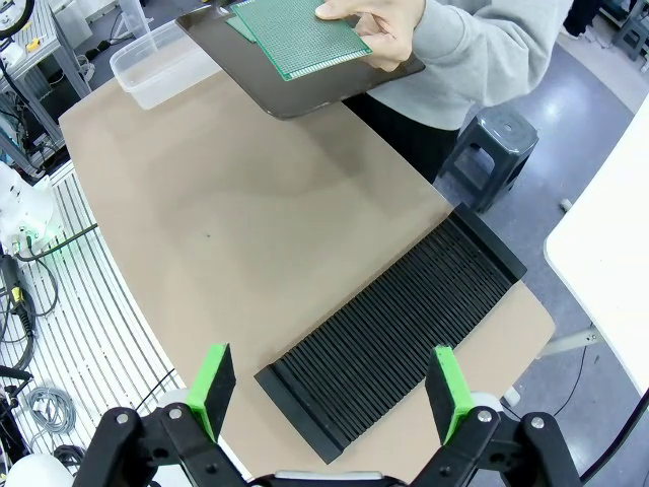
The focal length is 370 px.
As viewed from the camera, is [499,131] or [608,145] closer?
[499,131]

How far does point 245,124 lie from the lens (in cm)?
75.7

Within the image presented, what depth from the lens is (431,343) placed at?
1.913ft

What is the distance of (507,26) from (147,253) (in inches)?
28.68

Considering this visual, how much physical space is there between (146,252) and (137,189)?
0.152 m

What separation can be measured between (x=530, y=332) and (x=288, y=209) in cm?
52.6

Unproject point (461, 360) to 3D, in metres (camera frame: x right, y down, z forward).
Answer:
(0.242, 0.188, 0.587)

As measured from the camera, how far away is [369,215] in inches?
26.88

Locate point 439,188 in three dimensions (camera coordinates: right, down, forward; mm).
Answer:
(567, -317, 1699)

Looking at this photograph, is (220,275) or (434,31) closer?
(434,31)

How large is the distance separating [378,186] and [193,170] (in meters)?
0.383

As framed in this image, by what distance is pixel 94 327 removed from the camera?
28.45 inches

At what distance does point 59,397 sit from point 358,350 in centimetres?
70.7

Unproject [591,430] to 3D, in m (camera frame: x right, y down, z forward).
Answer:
(1.313, 0.869, 1.272)

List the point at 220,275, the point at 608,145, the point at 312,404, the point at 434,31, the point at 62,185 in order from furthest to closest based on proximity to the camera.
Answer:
the point at 608,145, the point at 62,185, the point at 220,275, the point at 312,404, the point at 434,31

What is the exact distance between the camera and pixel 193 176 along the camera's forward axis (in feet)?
2.321

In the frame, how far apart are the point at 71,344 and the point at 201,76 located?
72.5cm

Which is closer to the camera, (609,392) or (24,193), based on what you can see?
(24,193)

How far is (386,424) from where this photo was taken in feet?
1.787

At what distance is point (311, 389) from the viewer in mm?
551

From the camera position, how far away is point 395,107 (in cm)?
73.8

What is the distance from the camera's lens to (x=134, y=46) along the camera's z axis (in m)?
0.748

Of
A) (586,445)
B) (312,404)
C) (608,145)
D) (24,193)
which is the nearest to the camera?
(312,404)
